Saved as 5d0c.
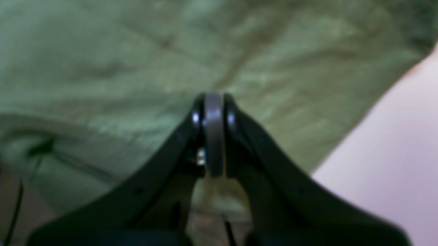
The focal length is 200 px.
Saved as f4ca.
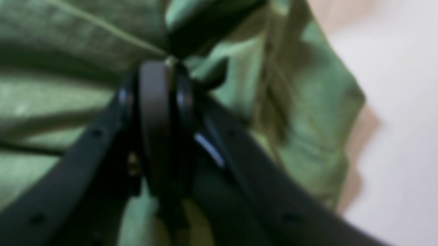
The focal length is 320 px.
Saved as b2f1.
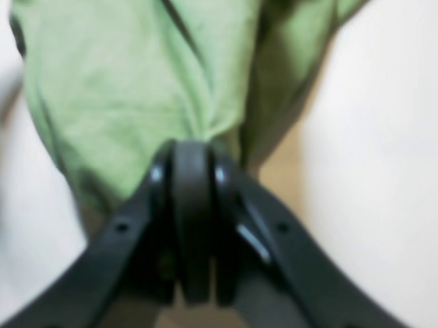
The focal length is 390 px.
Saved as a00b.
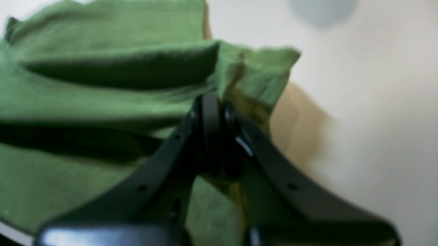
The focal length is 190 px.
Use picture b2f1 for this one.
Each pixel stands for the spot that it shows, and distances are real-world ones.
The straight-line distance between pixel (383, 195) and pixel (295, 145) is 0.057 meters.
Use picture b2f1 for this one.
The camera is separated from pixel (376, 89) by 0.252 meters.
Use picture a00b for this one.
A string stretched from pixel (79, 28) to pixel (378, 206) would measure 0.299 meters.
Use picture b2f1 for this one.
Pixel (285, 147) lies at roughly 0.240 meters from the camera.
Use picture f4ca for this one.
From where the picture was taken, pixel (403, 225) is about 0.114 meters away.
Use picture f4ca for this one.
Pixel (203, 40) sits 0.116 meters from the camera.
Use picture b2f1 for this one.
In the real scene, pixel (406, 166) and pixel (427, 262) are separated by 0.055 meters, point to point.
